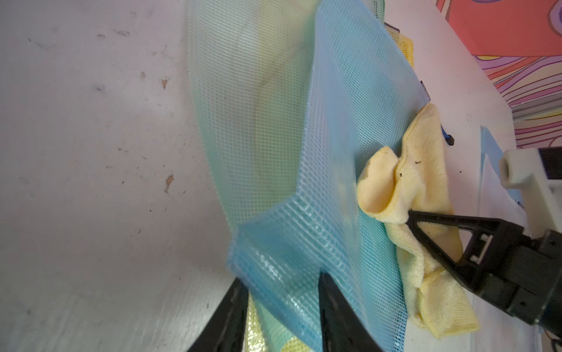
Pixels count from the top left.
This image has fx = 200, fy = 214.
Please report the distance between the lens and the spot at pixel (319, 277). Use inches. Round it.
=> Roughly 4 in from the viewpoint.
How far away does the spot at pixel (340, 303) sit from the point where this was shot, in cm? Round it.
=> It's roughly 7 cm from the lens.
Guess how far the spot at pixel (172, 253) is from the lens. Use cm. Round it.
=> Maybe 12 cm.
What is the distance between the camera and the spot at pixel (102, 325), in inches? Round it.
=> That's 4 in.
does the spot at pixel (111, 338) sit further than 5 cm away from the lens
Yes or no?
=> Yes
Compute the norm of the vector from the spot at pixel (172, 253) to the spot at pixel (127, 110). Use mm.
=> Best guess: 85 mm.
